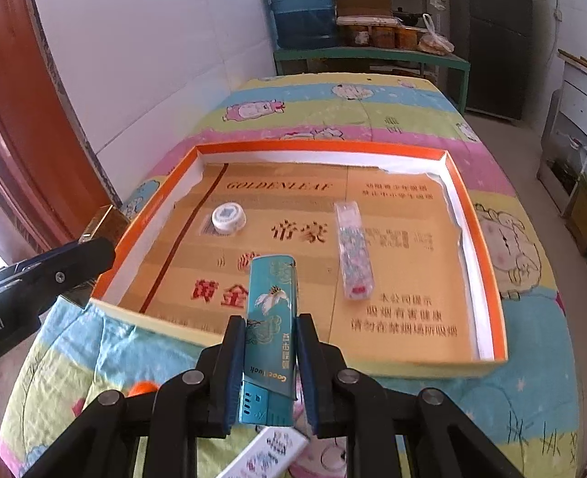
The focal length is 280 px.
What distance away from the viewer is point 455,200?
23.7 centimetres

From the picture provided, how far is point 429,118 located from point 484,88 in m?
1.865

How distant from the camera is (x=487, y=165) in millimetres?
301

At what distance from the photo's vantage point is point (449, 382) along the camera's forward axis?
0.141m

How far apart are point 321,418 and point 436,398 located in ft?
0.112

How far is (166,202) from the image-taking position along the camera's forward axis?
0.275 meters

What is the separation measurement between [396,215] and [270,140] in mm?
160

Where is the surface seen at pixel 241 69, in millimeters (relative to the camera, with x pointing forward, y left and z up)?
(669, 136, 475)

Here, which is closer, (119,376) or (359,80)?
(119,376)

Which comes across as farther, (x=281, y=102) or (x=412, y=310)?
(x=281, y=102)

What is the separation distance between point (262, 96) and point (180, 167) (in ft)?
1.102

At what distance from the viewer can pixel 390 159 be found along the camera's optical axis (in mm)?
286

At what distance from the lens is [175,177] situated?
0.941 feet

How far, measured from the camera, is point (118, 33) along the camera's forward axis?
25.2 cm

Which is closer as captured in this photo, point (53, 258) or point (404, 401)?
point (404, 401)

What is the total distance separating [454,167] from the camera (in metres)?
0.240

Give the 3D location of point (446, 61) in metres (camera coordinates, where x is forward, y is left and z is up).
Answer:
(0.820, -0.616, 0.700)
